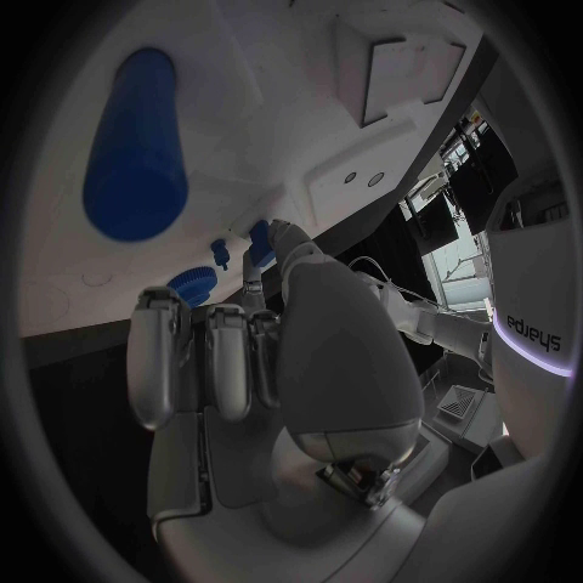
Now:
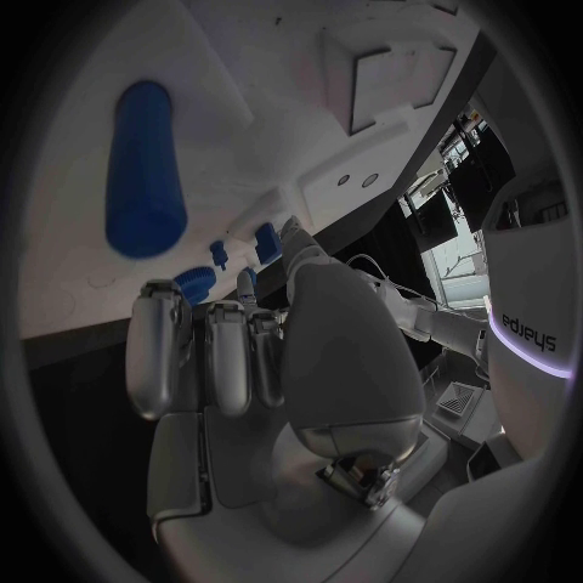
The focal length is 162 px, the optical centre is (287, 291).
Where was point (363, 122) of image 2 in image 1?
[375, 113]
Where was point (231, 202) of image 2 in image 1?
[235, 196]
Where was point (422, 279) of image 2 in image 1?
[422, 282]
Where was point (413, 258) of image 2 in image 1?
[414, 260]
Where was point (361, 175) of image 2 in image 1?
[367, 173]
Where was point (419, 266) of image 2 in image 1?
[420, 269]
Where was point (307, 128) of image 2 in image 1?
[317, 119]
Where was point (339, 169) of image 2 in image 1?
[346, 165]
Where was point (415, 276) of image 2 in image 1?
[416, 279]
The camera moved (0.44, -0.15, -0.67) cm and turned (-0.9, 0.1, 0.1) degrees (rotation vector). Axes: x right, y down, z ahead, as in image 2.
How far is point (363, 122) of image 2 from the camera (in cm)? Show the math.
Match in image 1: (375, 113)
Lens distortion: too large to triangulate
Depth by eye ≈ 5.9 cm
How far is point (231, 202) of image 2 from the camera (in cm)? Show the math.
Match in image 1: (235, 196)
Lens distortion: too large to triangulate
Depth by eye ≈ 10.2 cm
